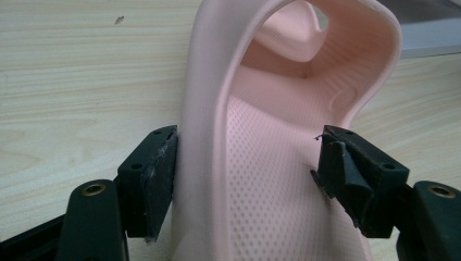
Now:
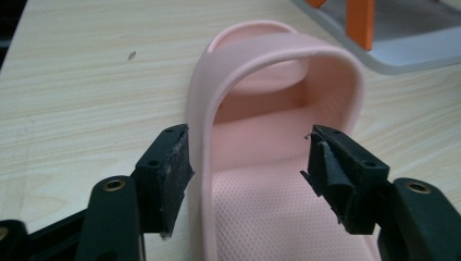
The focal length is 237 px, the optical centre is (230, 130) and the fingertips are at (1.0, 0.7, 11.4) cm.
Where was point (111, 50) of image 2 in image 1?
[97, 12]
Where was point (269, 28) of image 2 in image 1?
out of view
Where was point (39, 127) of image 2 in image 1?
[13, 84]
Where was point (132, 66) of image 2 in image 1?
[119, 30]
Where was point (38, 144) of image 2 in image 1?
[11, 100]
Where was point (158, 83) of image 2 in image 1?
[146, 48]
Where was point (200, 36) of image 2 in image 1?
[194, 6]
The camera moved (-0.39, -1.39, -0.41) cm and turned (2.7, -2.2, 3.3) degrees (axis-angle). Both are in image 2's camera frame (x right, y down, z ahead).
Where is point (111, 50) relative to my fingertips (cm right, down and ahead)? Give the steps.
Same point in image 1: (97, 12)
Lens distortion: small
Without the rotation = (97, 12) rotated by (-2.7, 2.2, -3.3) degrees = (105, 35)
Parallax in y = 35 - 50 = -15 px
Pixels from centre = 35 - 130 = -95 px
Depth = (focal length * move down - pixels from centre * move ahead) / parallax = (237 * (-1.39) - (-95) * (-0.41)) / (-15) = (-329.43 - 38.95) / (-15) = -368.38 / (-15) = 24.6 cm
Right of the camera: about -12.5 cm
Down from the camera: about -8.4 cm
From the fingertips = (right, down, depth) - fingertips = (-12.5, -8.4, 24.6) - (1.0, 0.7, 11.4) = (-13.5, -9.1, 13.2) cm
Would the fingertips close on that exact spot? no
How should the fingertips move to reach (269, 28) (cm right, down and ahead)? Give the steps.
Same point in image 1: out of view, so can't triangulate
Depth by eye: about 21.3 cm
Right of the camera = (x - centre x) * depth / focal length = (269 - 230) * 21.3 / 237 = 3.5 cm
Down from the camera = (y - centre y) * depth / focal length = (28 - 130) * 21.3 / 237 = -9.2 cm
From the fingertips = (right, down, depth) - fingertips = (3.5, -9.2, 21.3) - (1.0, 0.7, 11.4) = (2.5, -9.9, 9.9) cm
Would the fingertips close on that exact spot? no
